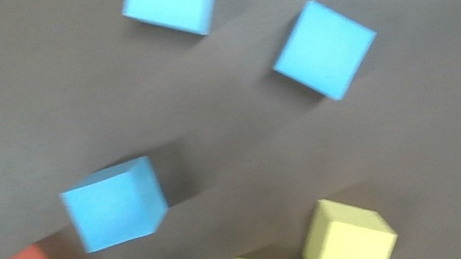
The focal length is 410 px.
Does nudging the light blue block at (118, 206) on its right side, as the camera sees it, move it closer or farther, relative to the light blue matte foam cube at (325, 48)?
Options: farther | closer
farther
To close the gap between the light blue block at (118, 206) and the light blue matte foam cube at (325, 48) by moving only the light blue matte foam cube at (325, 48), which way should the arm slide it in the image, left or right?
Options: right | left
left
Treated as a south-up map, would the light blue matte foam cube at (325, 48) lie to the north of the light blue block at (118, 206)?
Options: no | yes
no
